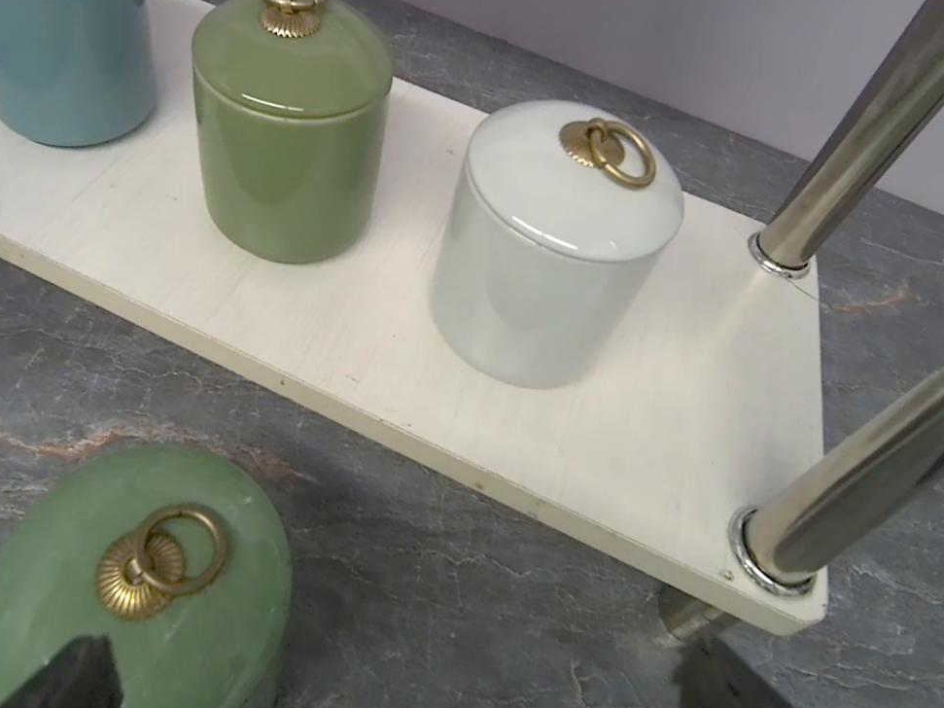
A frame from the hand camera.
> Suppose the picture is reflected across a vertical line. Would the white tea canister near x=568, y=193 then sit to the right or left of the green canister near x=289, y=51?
left
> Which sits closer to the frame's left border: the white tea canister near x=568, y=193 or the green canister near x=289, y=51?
the green canister
